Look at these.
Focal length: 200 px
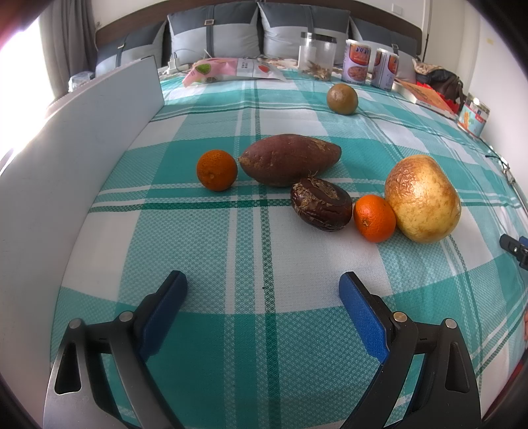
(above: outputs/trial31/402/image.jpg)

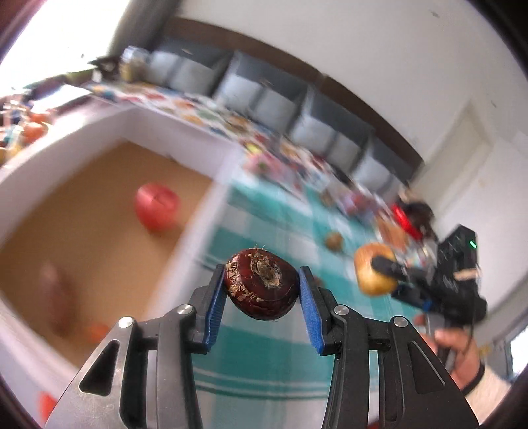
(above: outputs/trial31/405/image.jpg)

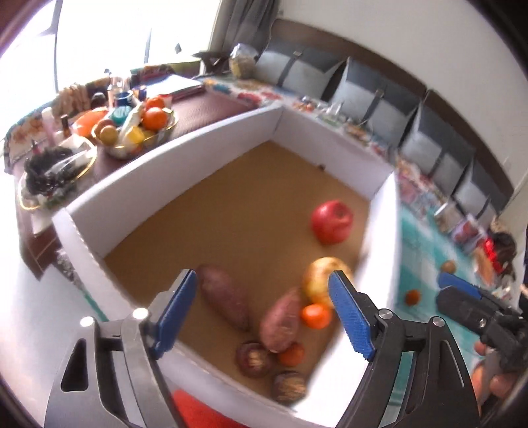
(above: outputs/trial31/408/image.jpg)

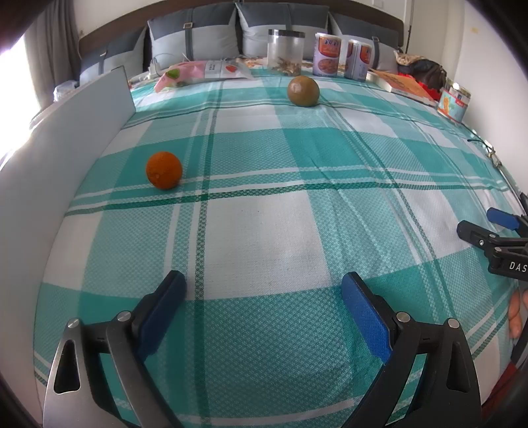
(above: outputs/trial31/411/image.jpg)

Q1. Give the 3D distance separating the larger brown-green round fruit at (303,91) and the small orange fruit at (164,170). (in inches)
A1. about 8.5 inches

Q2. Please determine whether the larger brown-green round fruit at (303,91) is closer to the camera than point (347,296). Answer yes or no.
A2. no

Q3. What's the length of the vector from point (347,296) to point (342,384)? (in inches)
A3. about 2.0 inches

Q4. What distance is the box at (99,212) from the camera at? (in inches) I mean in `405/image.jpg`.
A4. about 10.0 inches

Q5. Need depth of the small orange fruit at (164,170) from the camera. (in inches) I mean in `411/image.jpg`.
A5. about 5.8 inches

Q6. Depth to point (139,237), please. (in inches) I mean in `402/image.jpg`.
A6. about 5.2 inches

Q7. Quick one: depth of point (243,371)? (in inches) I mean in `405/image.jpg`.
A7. about 8.3 inches

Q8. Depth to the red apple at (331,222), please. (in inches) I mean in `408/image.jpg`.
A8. about 11.1 inches

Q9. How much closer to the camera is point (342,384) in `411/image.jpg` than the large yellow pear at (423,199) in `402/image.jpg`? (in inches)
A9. 0.9 inches

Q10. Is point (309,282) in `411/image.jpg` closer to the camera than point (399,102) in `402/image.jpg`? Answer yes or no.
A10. yes

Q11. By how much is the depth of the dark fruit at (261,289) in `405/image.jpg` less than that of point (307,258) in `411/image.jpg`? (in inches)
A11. 1.0 inches

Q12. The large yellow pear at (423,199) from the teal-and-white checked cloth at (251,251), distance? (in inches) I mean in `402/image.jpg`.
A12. about 4.6 inches

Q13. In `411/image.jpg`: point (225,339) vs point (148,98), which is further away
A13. point (148,98)

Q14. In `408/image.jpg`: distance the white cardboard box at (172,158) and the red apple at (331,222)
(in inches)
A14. about 9.2 inches

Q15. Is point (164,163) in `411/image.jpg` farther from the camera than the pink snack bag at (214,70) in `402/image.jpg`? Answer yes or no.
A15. no

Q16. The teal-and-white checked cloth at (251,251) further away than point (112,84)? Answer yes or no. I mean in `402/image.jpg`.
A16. no

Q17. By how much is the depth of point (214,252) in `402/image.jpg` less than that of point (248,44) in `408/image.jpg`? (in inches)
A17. 36.1 inches

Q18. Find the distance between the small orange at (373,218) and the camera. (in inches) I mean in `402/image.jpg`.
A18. about 4.6 inches

